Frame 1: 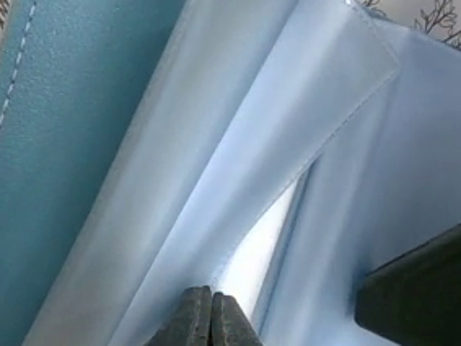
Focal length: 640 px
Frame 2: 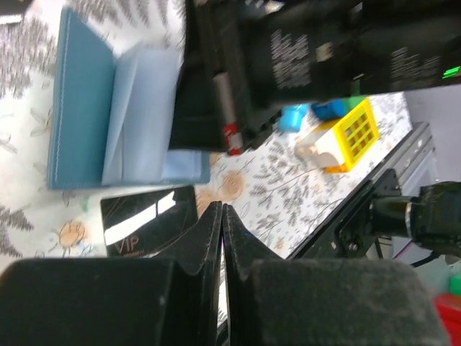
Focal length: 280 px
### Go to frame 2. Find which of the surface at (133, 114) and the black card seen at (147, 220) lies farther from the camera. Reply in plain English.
The black card seen at (147, 220), it's more distant.

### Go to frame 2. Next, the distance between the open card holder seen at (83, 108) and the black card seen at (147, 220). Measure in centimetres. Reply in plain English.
11 cm

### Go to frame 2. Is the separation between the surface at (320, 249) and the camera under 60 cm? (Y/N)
Y

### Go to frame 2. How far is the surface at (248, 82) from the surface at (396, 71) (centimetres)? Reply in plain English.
7 cm or so.

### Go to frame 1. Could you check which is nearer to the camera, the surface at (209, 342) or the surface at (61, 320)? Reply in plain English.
It's the surface at (209, 342).

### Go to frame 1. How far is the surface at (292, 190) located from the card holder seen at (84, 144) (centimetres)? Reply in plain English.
Roughly 5 cm in a straight line.

